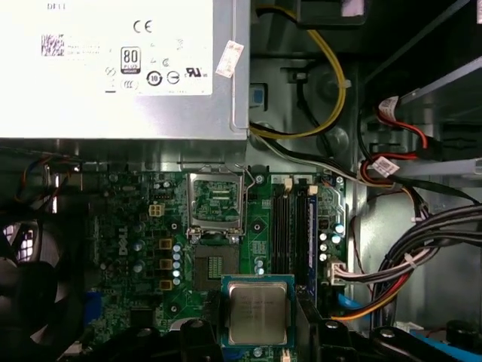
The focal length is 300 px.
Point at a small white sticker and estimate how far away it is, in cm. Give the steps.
Pixel: (233, 49)
Opposite edges: (223, 76), (236, 43)
Size in pixels = sqrt((236 - 223)^2 + (76 - 43)^2) = 35 px
Physical size: about 1.5 cm
Depth = focal length * physical size / size in pixels = 300 * 1.5 / 35 = 12.9 cm
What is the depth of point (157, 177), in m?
0.269
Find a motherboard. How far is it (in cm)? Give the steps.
Pixel: (188, 244)
Opposite edges: (91, 258), (328, 268)
Size in pixels = sqrt((328 - 91)^2 + (268 - 258)^2) = 237 px
Physical size: about 21.3 cm
Depth = focal length * physical size / size in pixels = 300 * 21.3 / 237 = 27.0 cm
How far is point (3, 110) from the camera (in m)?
0.128
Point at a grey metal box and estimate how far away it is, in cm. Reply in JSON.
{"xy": [76, 98], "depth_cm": 12.8}
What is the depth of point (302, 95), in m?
0.278
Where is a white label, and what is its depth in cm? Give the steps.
Pixel: (387, 105)
Opposite edges: (387, 119), (389, 97)
Size in pixels = sqrt((389 - 387)^2 + (119 - 97)^2) = 22 px
Physical size: about 1.5 cm
Depth = focal length * physical size / size in pixels = 300 * 1.5 / 22 = 20.5 cm
